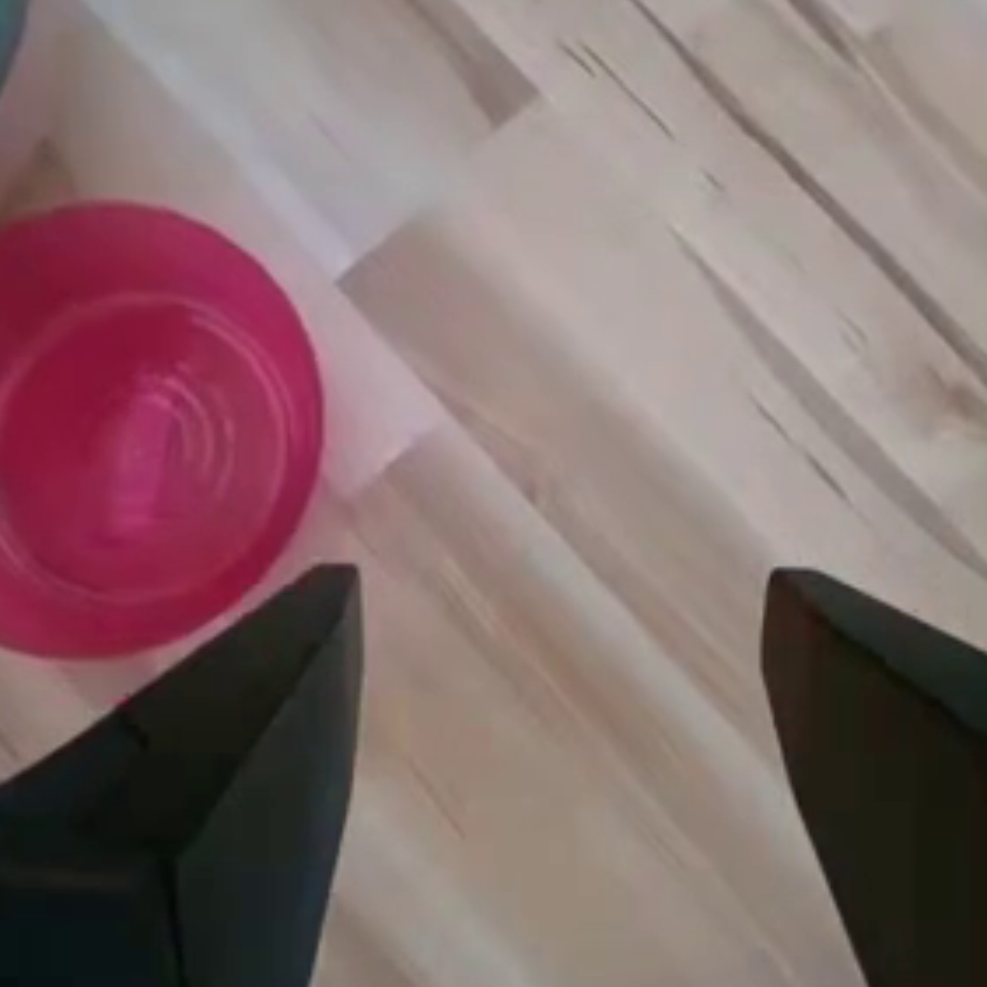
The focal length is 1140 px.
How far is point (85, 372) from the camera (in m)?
0.330
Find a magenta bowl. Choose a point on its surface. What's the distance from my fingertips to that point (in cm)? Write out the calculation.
Where the fingertips would meet: pixel (571, 627), depth ~ 10.9 cm
Magenta bowl: pixel (89, 425), depth ~ 32.9 cm
Forward = object depth - fingertip depth = 32.9 - 10.9 = 22.0 cm
Right of the fingertips ~ -11.8 cm
Down from the fingertips ~ -2.1 cm
Distance = sqrt(forward**2 + right**2 + down**2) = sqrt(22.0**2 + (-11.8)**2 + (-2.1)**2) = 25.1 cm
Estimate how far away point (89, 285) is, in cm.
32.5
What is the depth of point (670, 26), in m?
0.353
